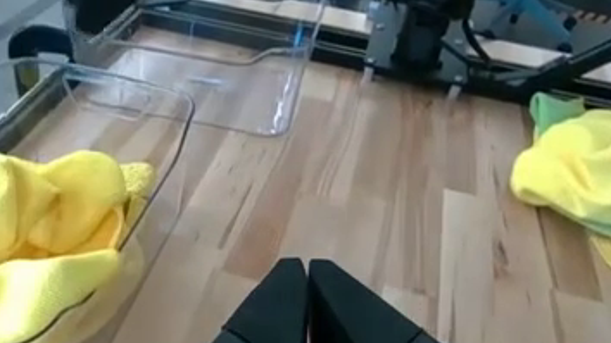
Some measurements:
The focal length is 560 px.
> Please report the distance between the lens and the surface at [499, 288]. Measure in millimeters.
469 millimeters
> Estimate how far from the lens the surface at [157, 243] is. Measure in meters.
0.451 meters
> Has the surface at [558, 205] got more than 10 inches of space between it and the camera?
yes
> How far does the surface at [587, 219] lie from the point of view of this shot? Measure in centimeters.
52.2 centimeters
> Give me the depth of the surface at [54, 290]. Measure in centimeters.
27.6 centimeters
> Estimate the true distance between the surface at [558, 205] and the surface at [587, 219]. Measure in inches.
1.1 inches
